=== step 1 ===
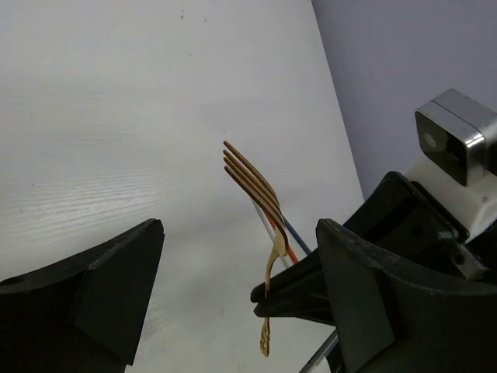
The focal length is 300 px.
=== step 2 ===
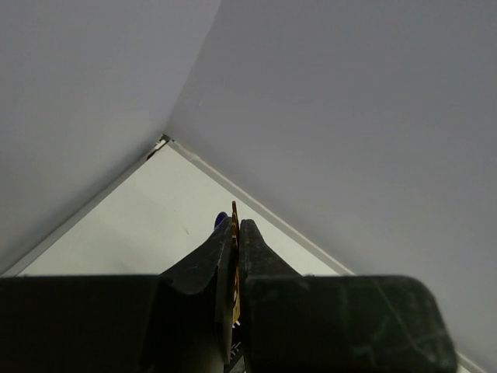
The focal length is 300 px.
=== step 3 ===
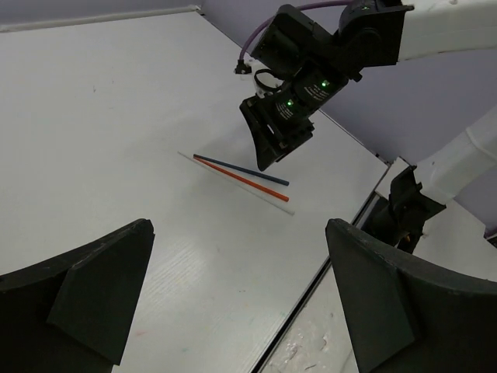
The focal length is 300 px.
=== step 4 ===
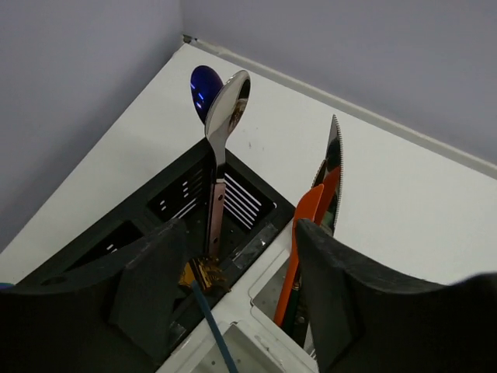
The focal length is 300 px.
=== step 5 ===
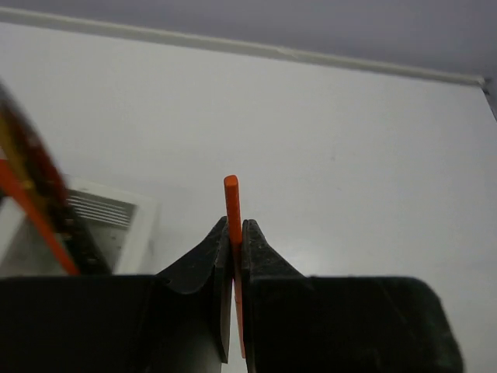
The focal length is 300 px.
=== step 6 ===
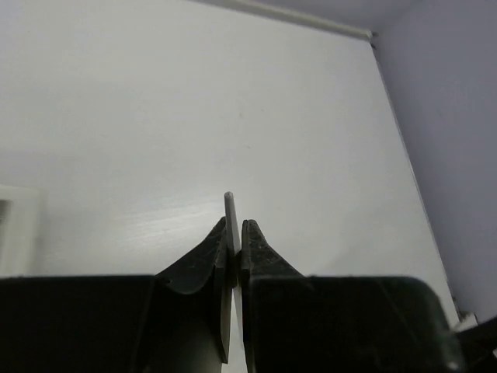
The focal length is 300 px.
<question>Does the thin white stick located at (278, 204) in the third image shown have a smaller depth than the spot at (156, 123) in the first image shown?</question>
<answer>no</answer>
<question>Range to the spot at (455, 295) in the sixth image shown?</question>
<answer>73.7 cm</answer>
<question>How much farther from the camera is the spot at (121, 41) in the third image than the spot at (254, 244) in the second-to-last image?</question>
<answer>54.4 cm</answer>
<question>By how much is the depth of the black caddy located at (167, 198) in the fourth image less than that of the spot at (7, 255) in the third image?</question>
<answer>7.7 cm</answer>
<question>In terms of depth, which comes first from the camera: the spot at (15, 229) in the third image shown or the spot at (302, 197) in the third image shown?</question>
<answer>the spot at (15, 229) in the third image shown</answer>
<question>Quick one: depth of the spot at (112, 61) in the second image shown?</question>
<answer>29.0 cm</answer>
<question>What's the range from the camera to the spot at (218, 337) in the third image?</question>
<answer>37.5 cm</answer>
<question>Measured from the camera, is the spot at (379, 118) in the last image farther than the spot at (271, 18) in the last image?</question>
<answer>yes</answer>
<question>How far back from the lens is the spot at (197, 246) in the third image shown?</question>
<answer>43.6 cm</answer>
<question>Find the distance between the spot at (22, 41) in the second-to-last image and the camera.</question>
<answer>40.4 cm</answer>
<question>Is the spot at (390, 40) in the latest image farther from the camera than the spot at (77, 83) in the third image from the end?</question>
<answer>yes</answer>
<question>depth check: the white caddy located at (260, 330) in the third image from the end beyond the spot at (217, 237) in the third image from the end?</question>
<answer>no</answer>
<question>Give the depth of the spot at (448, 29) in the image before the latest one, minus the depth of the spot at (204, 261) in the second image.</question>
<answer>48.0 cm</answer>
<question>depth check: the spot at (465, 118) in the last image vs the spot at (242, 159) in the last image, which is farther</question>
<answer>the spot at (465, 118) in the last image</answer>
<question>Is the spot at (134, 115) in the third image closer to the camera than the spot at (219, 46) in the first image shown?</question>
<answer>no</answer>
